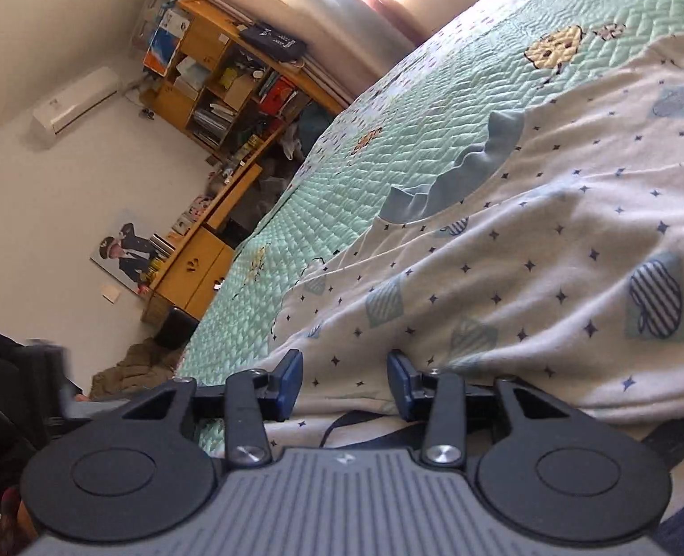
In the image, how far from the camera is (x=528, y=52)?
239mm

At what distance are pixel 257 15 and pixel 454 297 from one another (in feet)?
8.04

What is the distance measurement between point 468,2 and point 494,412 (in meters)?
2.25

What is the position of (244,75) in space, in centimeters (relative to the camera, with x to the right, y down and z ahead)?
(-66.6, -137.1, 189.0)

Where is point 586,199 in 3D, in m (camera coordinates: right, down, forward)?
(0.099, -0.032, 0.105)

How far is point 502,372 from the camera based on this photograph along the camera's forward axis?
0.327 feet

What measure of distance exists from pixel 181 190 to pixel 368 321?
2.33 meters

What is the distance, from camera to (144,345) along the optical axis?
55.92 inches

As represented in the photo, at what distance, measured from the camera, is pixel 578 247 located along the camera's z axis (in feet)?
0.33

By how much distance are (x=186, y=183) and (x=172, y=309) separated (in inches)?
51.45

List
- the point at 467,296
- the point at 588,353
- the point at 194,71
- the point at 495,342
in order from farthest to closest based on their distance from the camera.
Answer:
1. the point at 194,71
2. the point at 467,296
3. the point at 495,342
4. the point at 588,353

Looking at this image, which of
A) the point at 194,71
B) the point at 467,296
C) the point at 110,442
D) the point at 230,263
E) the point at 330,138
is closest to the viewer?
the point at 110,442

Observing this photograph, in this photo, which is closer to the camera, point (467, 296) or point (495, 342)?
point (495, 342)

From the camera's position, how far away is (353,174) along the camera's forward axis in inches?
17.81

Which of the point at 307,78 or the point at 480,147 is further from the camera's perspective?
the point at 307,78

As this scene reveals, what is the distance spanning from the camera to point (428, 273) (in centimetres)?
15.4

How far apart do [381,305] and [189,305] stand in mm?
1358

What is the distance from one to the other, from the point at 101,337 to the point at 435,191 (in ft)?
6.24

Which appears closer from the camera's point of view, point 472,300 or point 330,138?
point 472,300

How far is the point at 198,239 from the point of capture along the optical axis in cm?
148.7

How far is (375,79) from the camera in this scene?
1.84 metres

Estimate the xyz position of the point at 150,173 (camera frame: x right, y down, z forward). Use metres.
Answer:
(-1.339, -0.728, 1.974)

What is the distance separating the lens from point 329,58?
184.2 centimetres
